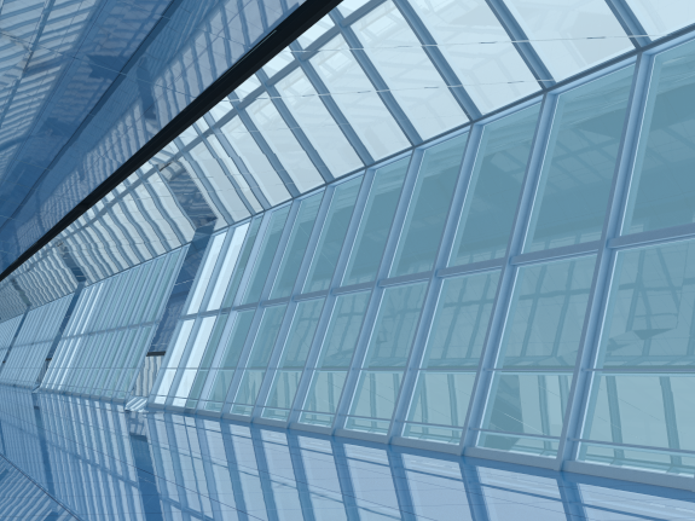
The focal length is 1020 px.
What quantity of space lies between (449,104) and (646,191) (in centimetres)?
3455

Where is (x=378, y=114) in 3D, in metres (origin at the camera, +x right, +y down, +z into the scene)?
(0.41, -1.89, 13.25)

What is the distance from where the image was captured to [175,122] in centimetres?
1254

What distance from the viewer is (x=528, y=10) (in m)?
8.84

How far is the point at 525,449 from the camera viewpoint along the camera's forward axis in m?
39.2

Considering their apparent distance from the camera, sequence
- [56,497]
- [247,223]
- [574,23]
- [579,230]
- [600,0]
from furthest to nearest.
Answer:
[579,230] → [247,223] → [574,23] → [600,0] → [56,497]

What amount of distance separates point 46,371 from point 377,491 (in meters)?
35.1

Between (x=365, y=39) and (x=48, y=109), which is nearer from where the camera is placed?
(x=365, y=39)

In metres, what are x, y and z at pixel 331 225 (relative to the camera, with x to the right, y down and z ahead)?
(-0.59, -1.39, 39.53)

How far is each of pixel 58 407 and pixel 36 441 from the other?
41.3 ft

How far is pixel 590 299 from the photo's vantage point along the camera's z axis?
10.9 meters

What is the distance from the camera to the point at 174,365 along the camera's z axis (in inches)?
940

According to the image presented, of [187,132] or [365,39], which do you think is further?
[187,132]

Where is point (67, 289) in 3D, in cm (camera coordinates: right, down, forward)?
(-1263, 111, 4821)

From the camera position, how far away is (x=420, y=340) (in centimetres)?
1457

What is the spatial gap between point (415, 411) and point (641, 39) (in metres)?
26.2

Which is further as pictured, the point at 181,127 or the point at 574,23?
the point at 181,127

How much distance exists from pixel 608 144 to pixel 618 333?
8.28 meters

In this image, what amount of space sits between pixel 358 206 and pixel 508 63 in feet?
25.8

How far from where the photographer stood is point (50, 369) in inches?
1629

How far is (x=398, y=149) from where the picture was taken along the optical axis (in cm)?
1699

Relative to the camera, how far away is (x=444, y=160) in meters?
41.0

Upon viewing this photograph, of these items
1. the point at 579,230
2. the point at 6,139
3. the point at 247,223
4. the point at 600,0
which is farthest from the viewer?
the point at 579,230
